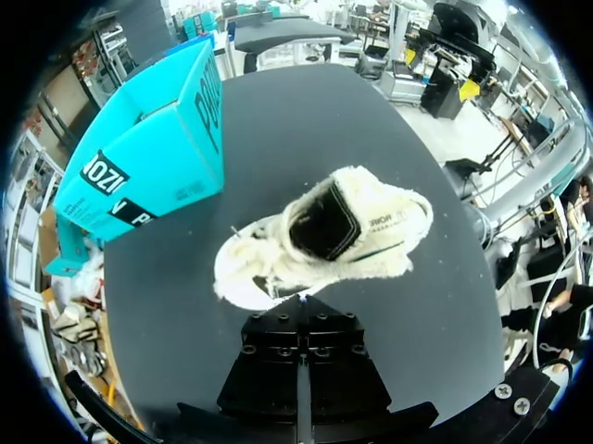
Q: How much distance separates the camera from the spot at pixel (336, 123)? A rough figure will do.
A: Its depth is about 33cm.
Q: Depth reading at the spot at pixel (446, 339)? A rough figure will do.
A: I'd estimate 19cm.
Q: The spot at pixel (435, 140) vs the spot at pixel (217, 251): how much deeper into the scene is the first? A rough figure will do.
A: I'd say 116cm.
Q: Tell me how far it is between the spot at pixel (149, 211) and the spot at pixel (217, 251). A rough figure will do.
A: approx 14cm
Q: Depth reading at the spot at pixel (149, 211)? A rough figure will do.
A: Close to 23cm.
Q: Give the depth of the spot at pixel (440, 322) relative to the camera. A rough figure will do.
A: Maybe 20cm.
